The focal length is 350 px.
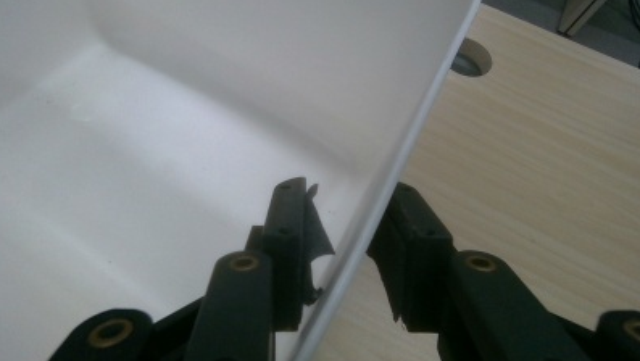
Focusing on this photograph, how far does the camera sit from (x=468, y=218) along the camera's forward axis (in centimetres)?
24.5

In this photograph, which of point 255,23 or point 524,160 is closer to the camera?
point 255,23

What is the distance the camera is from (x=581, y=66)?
1.082ft

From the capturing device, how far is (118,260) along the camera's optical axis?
203 mm

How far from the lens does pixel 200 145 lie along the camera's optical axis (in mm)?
243

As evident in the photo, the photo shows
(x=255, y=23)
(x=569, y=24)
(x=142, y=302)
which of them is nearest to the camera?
(x=142, y=302)

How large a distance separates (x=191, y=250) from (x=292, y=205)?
0.479 feet

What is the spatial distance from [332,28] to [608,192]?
0.241 metres

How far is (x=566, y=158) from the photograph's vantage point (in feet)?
0.915

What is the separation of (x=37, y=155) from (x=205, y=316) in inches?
9.75

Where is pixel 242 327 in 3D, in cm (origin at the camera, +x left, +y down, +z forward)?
(1.2, 2.2, 5.3)

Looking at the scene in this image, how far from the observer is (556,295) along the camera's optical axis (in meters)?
0.226

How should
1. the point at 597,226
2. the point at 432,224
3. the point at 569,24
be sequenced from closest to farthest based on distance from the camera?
the point at 432,224 < the point at 597,226 < the point at 569,24

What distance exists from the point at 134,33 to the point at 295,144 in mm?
152

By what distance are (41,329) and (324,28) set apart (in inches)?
8.98

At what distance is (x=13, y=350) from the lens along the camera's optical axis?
0.178m

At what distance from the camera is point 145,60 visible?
26.7 centimetres

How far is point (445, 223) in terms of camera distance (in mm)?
241

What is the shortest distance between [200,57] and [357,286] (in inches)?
7.58

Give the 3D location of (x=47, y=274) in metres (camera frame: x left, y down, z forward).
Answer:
(0.157, 0.054, 0.196)

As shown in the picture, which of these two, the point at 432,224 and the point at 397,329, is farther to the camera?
the point at 397,329

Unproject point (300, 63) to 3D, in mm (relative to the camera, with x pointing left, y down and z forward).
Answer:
(12, -74, 223)

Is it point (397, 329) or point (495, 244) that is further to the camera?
point (495, 244)
